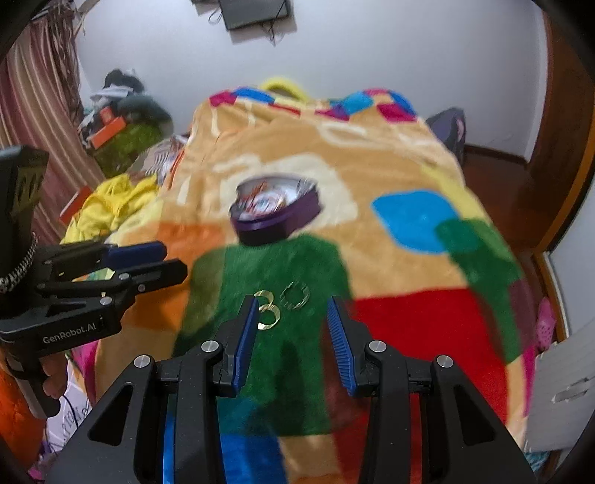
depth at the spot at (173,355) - 6.0 inches
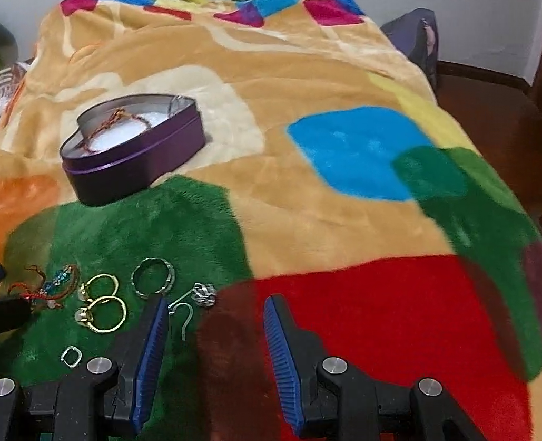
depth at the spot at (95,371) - 2.6 inches
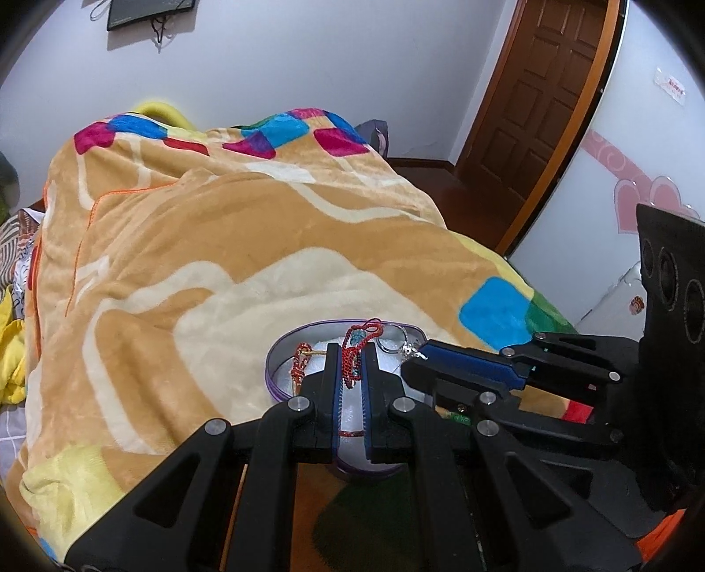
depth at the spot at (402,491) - 4.8 inches
